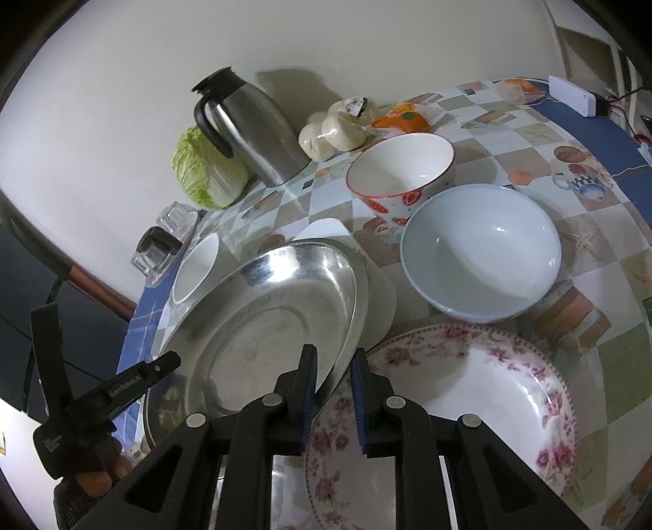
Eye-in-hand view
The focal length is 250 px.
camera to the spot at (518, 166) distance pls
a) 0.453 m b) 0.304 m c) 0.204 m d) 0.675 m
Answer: c
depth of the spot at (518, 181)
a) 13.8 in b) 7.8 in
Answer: b
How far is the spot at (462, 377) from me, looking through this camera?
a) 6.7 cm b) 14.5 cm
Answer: b
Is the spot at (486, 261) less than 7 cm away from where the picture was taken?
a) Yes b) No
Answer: b
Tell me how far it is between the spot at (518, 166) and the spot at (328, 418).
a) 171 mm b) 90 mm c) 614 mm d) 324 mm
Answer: d
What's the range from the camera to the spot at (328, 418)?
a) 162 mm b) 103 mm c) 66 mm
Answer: a
